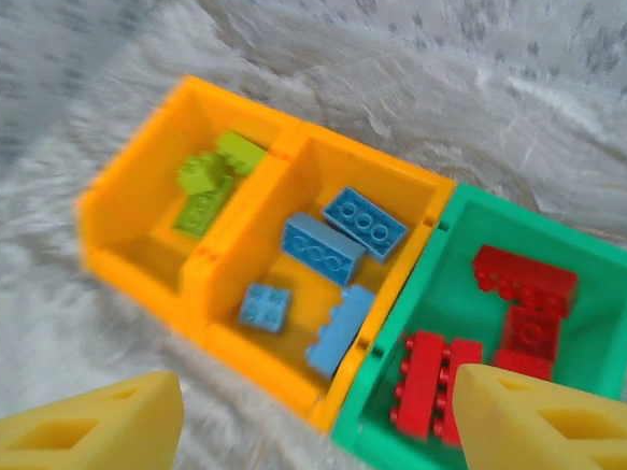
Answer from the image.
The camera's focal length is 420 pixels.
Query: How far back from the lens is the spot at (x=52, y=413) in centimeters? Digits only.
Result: 7.1
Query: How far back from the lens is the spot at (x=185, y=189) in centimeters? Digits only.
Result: 37.1
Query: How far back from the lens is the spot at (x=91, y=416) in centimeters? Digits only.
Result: 7.0
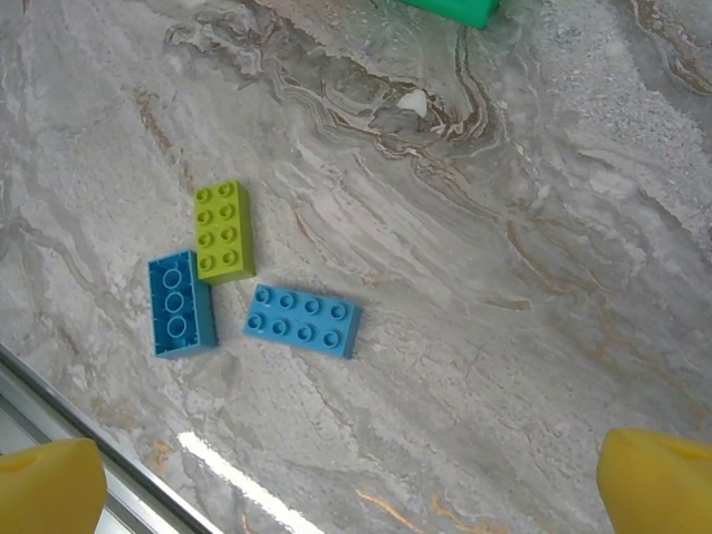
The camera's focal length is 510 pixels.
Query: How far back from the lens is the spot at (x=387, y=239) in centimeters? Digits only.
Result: 31.7
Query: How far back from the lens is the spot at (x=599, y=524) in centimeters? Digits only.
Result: 24.8
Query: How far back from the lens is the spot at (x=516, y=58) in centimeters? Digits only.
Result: 33.1
